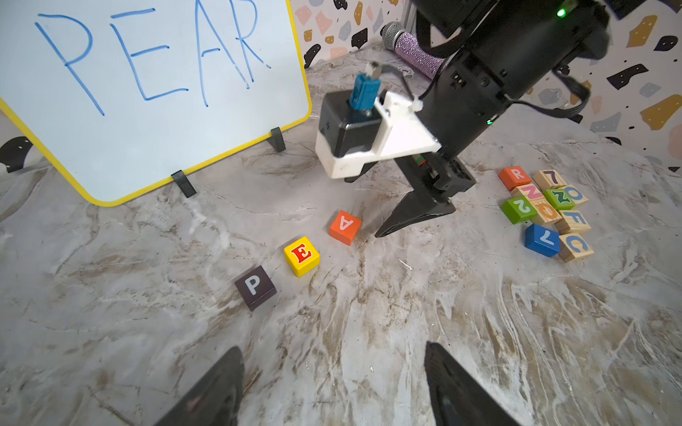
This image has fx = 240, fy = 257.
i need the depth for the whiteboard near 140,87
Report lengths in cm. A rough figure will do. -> approx. 25 centimetres
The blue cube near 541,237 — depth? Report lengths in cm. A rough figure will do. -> approx. 29 centimetres
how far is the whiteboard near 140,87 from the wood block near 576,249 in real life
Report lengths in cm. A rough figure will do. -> approx. 52 centimetres
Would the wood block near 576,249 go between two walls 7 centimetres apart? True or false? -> true
